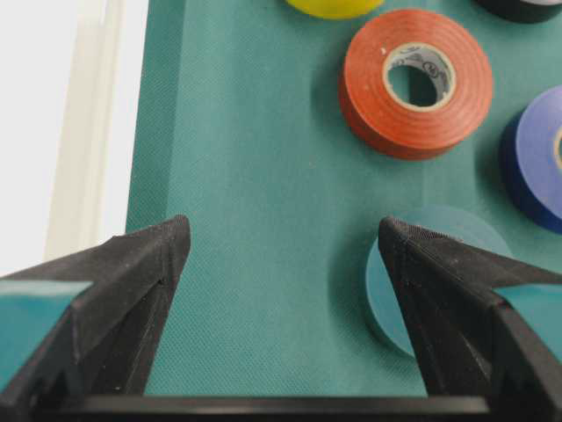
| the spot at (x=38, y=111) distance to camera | 26.0 centimetres |
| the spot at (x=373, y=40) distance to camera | 27.0 centimetres |
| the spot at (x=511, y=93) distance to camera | 29.0 centimetres |
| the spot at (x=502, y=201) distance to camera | 27.4 centimetres |
